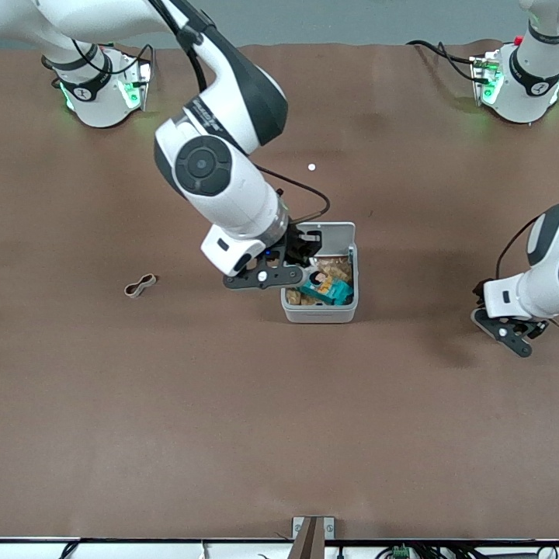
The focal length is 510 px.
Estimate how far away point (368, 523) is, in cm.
96.6
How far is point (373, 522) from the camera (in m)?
0.969
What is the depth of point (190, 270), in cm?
116.2
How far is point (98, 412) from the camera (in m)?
1.055
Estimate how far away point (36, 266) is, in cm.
117.4
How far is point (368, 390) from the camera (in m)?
1.057
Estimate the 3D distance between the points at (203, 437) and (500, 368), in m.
0.627
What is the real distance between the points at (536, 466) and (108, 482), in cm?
83.8
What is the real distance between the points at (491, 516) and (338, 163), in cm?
82.7
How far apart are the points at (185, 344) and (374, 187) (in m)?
0.570
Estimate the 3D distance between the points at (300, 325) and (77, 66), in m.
0.753
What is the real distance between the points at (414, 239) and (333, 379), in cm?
37.2
